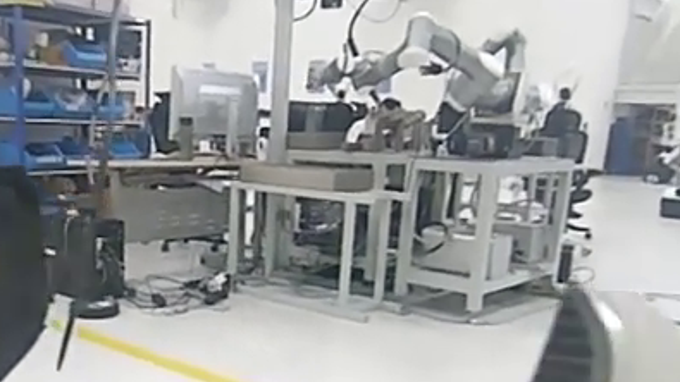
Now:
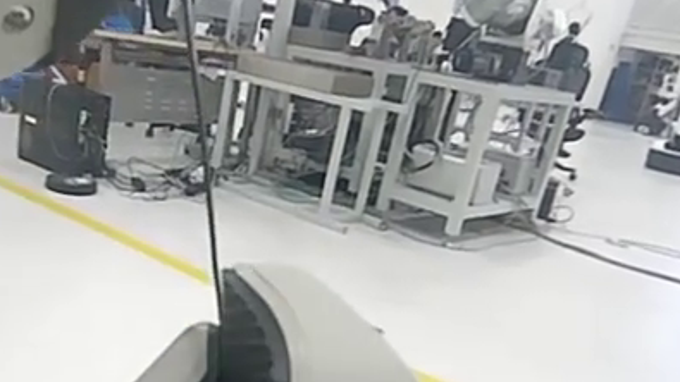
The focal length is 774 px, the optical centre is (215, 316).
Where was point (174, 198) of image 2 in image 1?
[195, 309]
